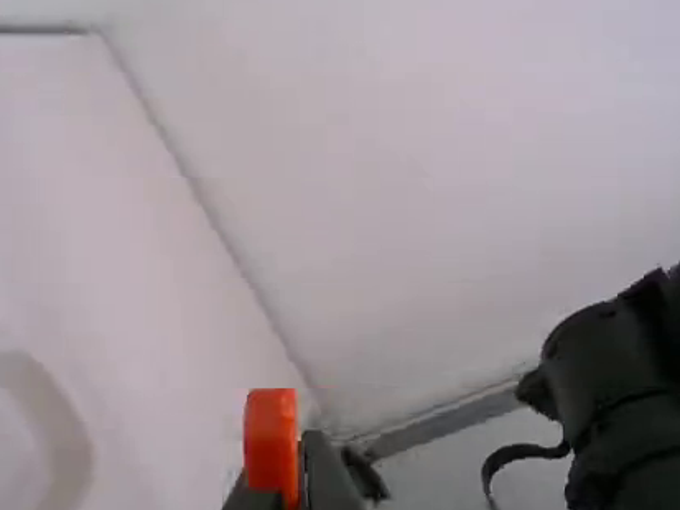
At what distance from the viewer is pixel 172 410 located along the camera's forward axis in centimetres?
69.2

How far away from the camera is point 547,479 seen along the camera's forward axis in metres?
0.993

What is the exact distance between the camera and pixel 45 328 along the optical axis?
565 mm

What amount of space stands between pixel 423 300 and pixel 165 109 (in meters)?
0.493

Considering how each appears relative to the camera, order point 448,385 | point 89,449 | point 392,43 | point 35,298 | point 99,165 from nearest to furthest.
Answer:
point 89,449 < point 35,298 < point 99,165 < point 392,43 < point 448,385

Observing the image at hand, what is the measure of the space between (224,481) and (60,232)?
0.333m

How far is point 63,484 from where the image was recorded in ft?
1.591

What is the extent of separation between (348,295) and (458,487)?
13.72 inches

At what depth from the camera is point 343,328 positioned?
1.034 m

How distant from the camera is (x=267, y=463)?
0.077 meters

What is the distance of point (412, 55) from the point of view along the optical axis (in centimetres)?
90.0

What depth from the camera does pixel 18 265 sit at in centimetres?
56.6

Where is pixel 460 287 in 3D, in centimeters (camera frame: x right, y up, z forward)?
(18.0, -4.8, 99.4)

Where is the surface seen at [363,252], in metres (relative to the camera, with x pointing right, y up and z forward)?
(0.033, 0.004, 0.995)

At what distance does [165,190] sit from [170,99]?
0.495 ft

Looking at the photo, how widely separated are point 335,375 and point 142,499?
50.2 centimetres

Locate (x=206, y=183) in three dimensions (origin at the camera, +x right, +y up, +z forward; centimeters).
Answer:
(-20.9, 11.2, 98.9)

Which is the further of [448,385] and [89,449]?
[448,385]

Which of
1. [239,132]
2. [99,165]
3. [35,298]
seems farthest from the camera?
[239,132]

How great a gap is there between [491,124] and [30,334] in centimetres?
66.3

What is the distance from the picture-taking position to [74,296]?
2.036 ft

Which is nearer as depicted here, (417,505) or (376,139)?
(376,139)
